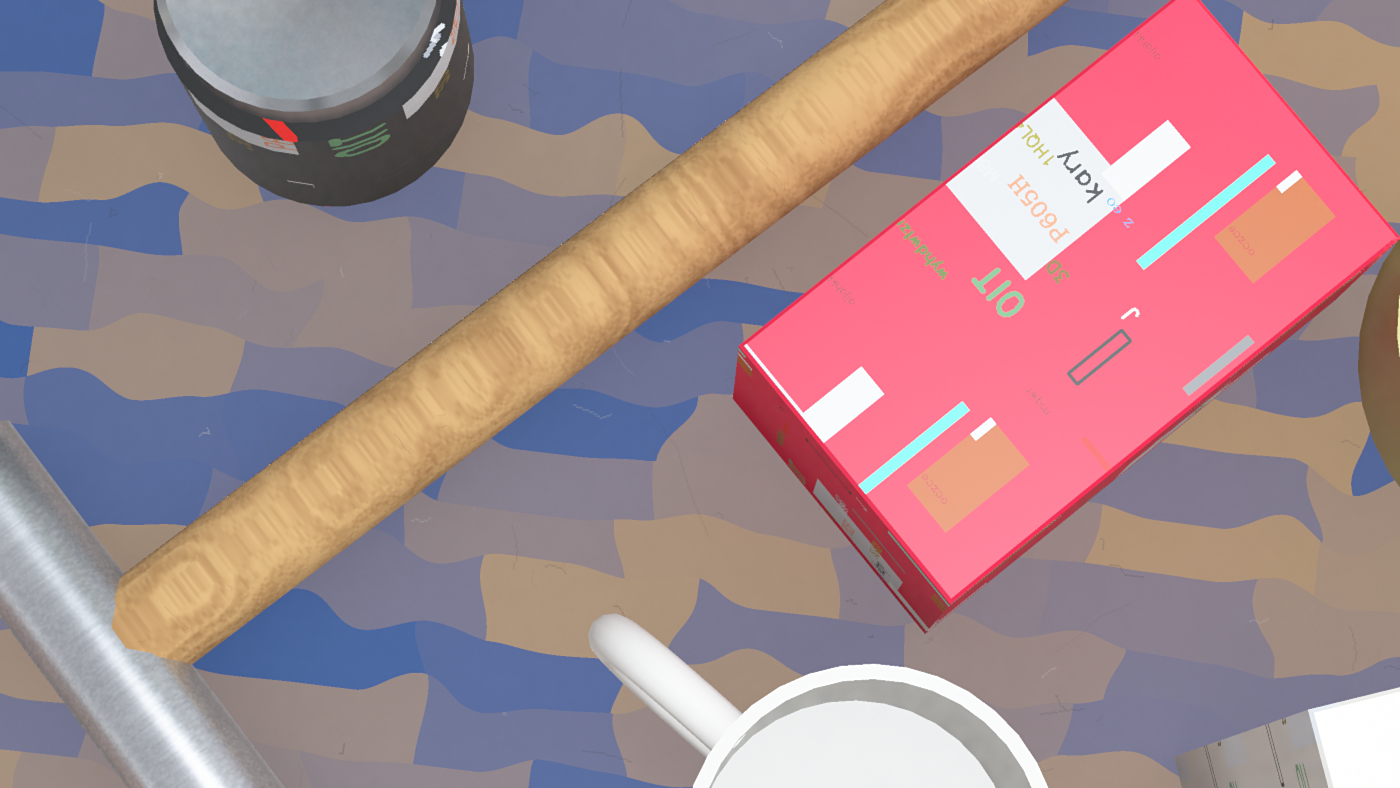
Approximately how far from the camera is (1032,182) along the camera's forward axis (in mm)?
797

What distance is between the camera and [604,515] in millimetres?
869

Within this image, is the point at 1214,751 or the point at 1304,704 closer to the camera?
the point at 1214,751

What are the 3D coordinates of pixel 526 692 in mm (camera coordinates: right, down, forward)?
(-38, 66, 863)

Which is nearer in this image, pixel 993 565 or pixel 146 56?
pixel 993 565

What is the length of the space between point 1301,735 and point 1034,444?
11.6 centimetres

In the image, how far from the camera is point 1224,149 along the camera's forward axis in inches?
31.43

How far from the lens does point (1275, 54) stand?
0.884 m

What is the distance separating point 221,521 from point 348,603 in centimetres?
3.8

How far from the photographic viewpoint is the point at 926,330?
79.3 cm

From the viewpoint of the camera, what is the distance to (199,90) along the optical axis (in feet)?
2.624

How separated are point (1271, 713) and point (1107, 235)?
0.131m

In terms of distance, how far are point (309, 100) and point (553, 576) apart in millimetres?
139

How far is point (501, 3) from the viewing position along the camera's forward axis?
0.884 metres

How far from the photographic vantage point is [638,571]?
86.7cm

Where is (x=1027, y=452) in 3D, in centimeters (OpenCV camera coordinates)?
(6.6, 1.2, 79.0)
